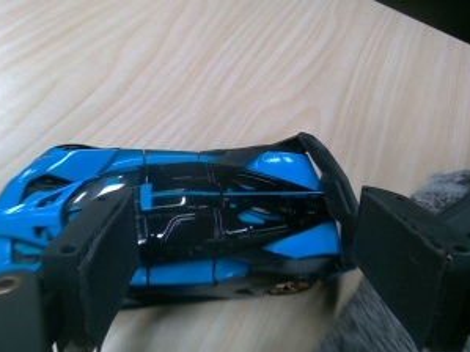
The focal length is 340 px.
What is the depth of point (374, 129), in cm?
22.8
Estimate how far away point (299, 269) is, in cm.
13.3
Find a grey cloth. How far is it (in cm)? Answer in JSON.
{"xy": [367, 346], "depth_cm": 13.3}
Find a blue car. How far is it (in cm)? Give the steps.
Location: (239, 223)
Opposite edges: (164, 151), (171, 296)
Span in the image = sqrt((171 - 164)**2 + (296 - 151)**2) = 145 px
Actual span ~ 6.1 cm
Depth = focal length * actual span / span in the image = 340 * 6.1 / 145 = 14.3 cm
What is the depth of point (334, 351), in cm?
13.8
